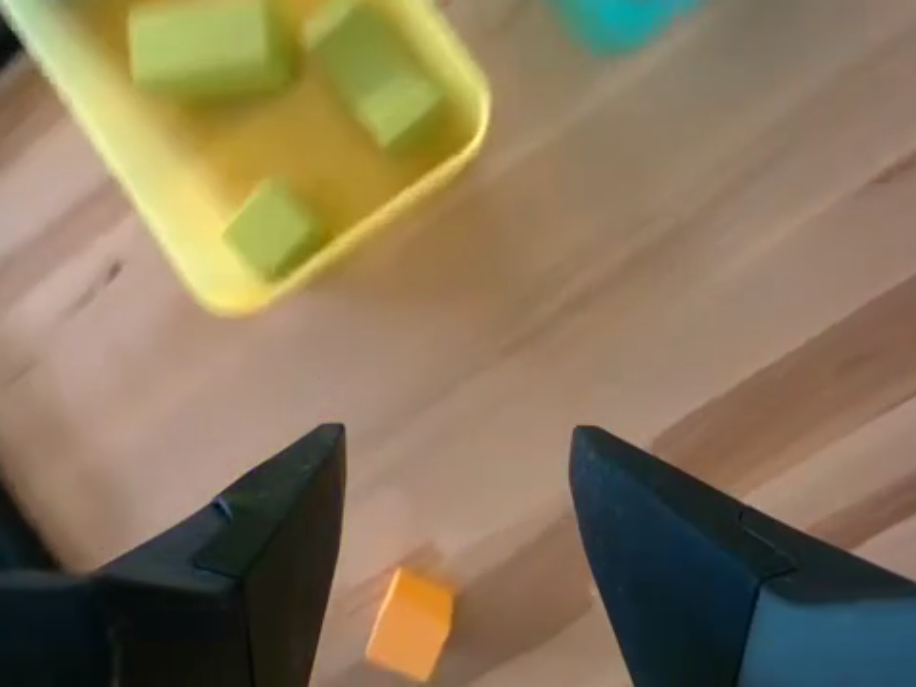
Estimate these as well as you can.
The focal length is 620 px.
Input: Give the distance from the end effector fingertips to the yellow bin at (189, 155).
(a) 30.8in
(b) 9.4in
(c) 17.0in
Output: (b) 9.4in
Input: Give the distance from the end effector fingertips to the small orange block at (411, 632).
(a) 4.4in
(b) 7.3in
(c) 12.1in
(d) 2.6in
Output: (b) 7.3in
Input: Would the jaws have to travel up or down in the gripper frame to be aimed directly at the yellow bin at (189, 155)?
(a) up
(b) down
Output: (a) up
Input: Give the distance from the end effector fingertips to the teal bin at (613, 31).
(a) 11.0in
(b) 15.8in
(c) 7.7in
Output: (c) 7.7in
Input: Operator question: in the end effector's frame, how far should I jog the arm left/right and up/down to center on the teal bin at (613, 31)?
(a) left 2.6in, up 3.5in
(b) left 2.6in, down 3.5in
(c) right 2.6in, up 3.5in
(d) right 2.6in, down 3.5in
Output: (c) right 2.6in, up 3.5in
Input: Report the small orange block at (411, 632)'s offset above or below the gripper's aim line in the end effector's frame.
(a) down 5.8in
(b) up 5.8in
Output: (a) down 5.8in
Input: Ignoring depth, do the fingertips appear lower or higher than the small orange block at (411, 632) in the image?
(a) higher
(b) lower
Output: (a) higher
